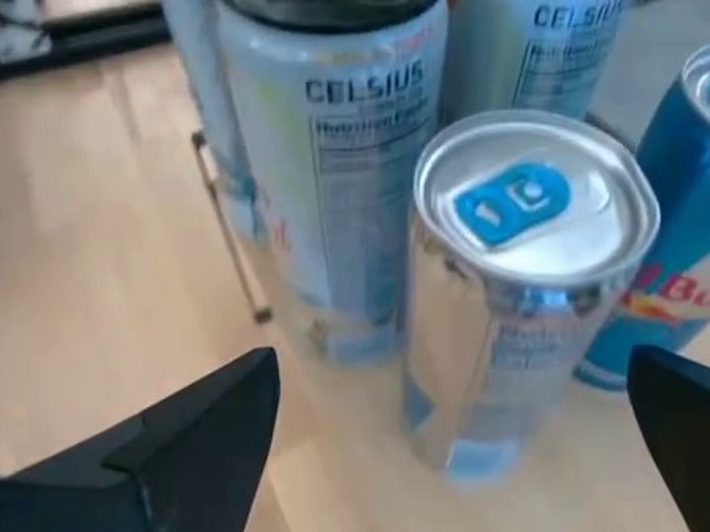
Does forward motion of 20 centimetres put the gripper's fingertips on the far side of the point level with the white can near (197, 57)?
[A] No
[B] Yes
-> B
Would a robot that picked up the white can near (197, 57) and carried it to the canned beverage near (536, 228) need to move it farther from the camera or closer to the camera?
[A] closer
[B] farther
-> A
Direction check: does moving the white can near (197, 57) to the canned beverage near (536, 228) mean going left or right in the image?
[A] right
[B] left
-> A
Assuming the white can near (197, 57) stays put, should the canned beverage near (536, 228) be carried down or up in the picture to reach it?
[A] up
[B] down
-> A
